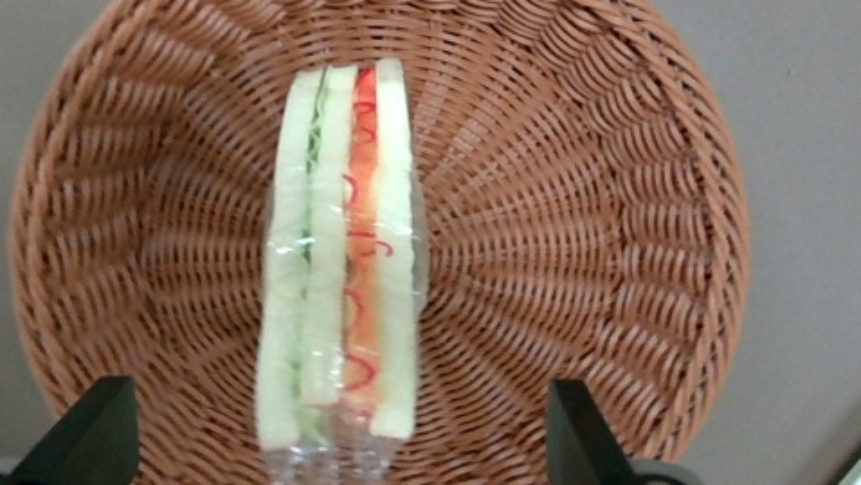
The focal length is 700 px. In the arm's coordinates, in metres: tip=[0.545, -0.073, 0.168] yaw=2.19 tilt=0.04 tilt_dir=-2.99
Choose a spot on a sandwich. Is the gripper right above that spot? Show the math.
Sandwich: pixel (341, 274)
Spot straight below the gripper: (356, 306)
Error right in the image: about -0.006 m
Error up in the image: about 0.008 m
Image right, in the arm's axes = (cos(yaw), sin(yaw)) = (cos(2.19), sin(2.19)) = (-0.580, 0.814)
Image up, in the arm's axes = (-sin(yaw), cos(yaw)) = (-0.814, -0.580)
Move = error right * image right + error up * image up = -0.006 * (-0.580, 0.814) + 0.008 * (-0.814, -0.580) = (-0.003, -0.010) m
Target = tip + move = (0.545, -0.073) + (-0.003, -0.010) = (0.542, -0.083) m
Distance to move = sqrt((-0.003)^2 + (-0.010)^2) = 0.010 m
Lined up (within 0.02 m)? 0.010 < 0.02, so yes
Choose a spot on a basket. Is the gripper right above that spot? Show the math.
Basket: pixel (575, 139)
Spot straight below the gripper: (356, 306)
Error right in the image: about 0.095 m
Error up in the image: about 0.043 m
Image right, in the arm's axes = (cos(yaw), sin(yaw)) = (cos(2.19), sin(2.19)) = (-0.580, 0.814)
Image up, in the arm's axes = (-sin(yaw), cos(yaw)) = (-0.814, -0.580)
Move = error right * image right + error up * image up = 0.095 * (-0.580, 0.814) + 0.043 * (-0.814, -0.580) = (-0.090, 0.052) m
Target = tip + move = (0.545, -0.073) + (-0.090, 0.052) = (0.455, -0.021) m
Distance to move = sqrt((-0.090)^2 + 0.052^2) = 0.104 m
Lined up (within 0.02 m)? 0.104 >= 0.02, so no
